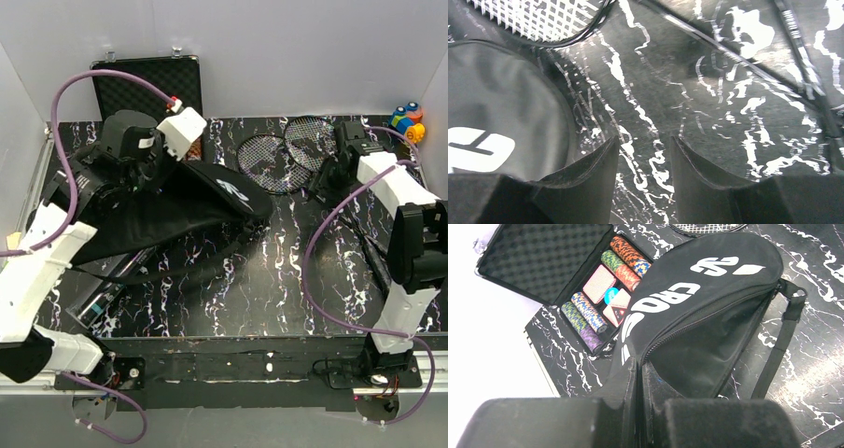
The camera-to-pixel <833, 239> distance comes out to 37.7 centimeters.
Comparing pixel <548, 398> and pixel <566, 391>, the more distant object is pixel <566, 391>.
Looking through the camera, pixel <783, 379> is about 39.3 centimeters away.
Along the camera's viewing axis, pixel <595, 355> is 53.7 centimeters out.
